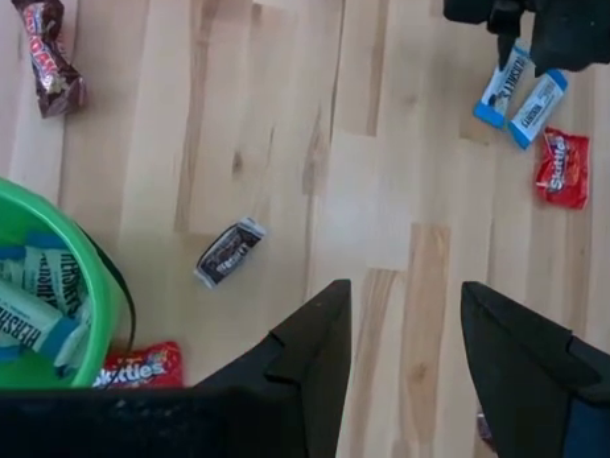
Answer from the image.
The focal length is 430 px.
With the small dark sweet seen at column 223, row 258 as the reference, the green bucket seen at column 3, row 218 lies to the left in the picture.
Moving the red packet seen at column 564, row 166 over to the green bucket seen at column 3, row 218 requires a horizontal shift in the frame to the left.
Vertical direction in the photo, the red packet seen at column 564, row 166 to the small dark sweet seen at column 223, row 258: down.
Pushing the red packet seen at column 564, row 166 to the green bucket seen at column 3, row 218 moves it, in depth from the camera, closer
